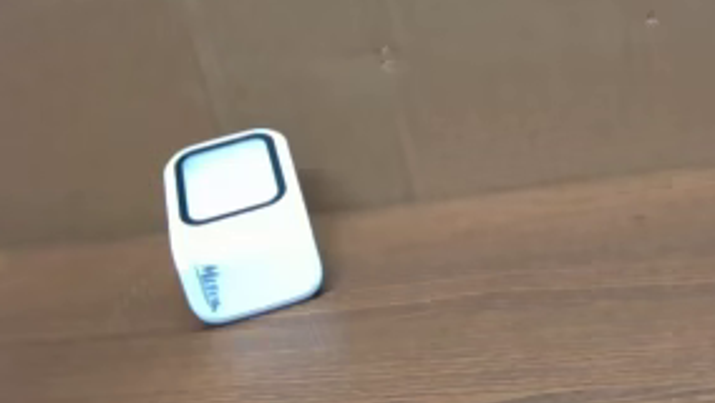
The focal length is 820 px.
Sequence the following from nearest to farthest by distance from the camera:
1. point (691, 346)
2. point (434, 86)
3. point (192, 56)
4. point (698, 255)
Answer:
1. point (691, 346)
2. point (698, 255)
3. point (434, 86)
4. point (192, 56)

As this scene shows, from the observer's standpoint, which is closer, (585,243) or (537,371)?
(537,371)

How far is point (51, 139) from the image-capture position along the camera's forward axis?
2.396 feet

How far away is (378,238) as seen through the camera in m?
0.610

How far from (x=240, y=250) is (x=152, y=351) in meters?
0.088

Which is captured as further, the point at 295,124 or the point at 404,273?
the point at 295,124

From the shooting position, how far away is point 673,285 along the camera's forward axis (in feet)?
1.480

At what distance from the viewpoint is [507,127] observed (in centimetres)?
61.0

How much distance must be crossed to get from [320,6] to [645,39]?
23.4 cm

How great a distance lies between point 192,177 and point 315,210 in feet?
0.457

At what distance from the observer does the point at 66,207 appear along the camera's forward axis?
758mm

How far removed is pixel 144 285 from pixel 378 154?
0.205m

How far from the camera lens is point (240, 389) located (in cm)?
46.7

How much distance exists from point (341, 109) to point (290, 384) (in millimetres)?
253

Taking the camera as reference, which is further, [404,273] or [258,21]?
[258,21]

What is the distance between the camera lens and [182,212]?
0.550 meters

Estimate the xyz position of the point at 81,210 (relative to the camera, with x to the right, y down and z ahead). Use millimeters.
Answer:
(-245, 9, 755)

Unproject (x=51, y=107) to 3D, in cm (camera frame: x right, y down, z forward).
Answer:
(-25.6, -7.9, 71.4)

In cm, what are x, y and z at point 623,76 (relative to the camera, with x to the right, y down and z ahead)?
(18.9, -8.8, 57.0)

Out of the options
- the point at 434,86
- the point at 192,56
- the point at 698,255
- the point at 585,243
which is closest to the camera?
the point at 698,255

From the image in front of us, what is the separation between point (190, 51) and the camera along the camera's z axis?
65.5 cm

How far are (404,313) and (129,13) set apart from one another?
335 mm

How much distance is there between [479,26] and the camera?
0.584m
